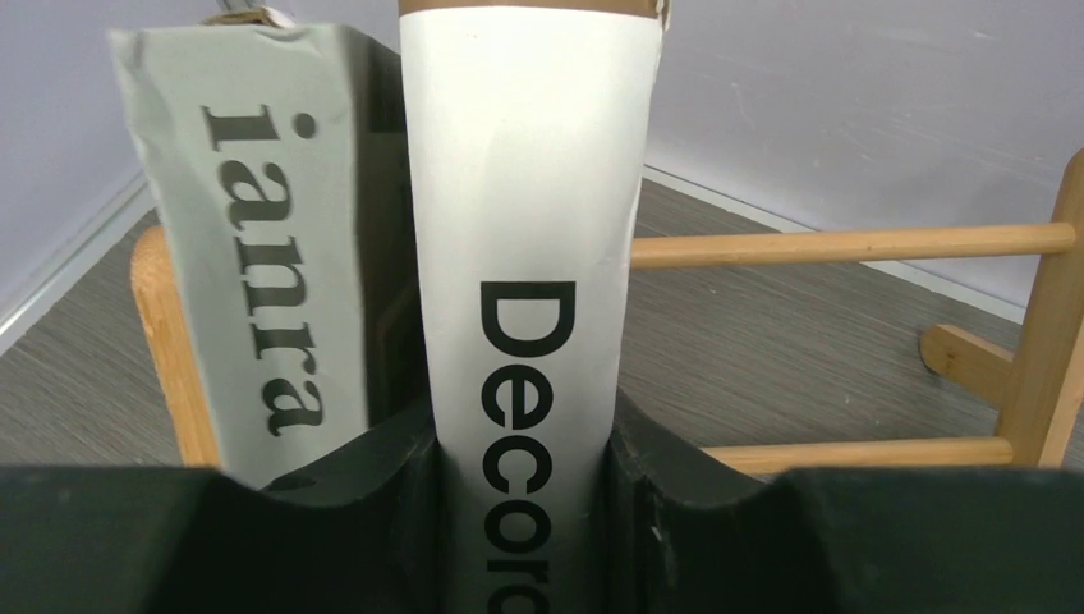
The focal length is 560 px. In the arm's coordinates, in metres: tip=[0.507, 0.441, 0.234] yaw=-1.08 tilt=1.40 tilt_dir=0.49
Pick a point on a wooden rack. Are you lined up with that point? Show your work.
Wooden rack: at (1029, 383)
Spot straight below the gripper: (524, 381)
Offset right in the image ≈ 0.250 m
Offset up in the image ≈ 0.048 m
Image right, in the arm's axes = (cos(yaw), sin(yaw)) = (cos(-1.08), sin(-1.08)) = (0.471, -0.882)
Image up, in the arm's axes = (-sin(yaw), cos(yaw)) = (0.882, 0.471)
Move = offset right * image right + offset up * image up = 0.250 * (0.471, -0.882) + 0.048 * (0.882, 0.471) = (0.160, -0.198) m
New position = tip + move = (0.507, 0.441) + (0.160, -0.198) = (0.667, 0.243) m
Distance to move = sqrt(0.160^2 + (-0.198)^2) = 0.255 m
Lined up (within 0.02 m)? 0.255 >= 0.02, so no
